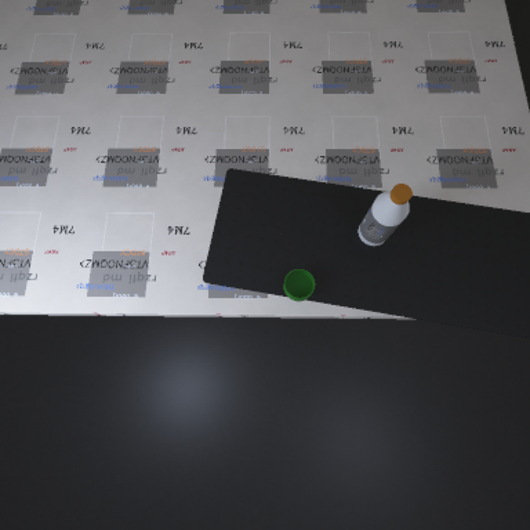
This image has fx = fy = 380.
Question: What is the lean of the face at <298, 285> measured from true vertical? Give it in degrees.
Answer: 90

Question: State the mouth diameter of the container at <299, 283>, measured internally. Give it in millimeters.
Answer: 52

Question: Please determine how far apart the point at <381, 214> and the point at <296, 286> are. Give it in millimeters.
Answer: 198

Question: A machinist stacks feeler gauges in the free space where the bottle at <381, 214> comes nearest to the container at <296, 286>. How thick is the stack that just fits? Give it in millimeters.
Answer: 126

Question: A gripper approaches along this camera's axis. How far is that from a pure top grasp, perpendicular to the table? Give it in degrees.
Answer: 17

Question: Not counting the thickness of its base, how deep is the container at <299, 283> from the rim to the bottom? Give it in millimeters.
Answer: 21

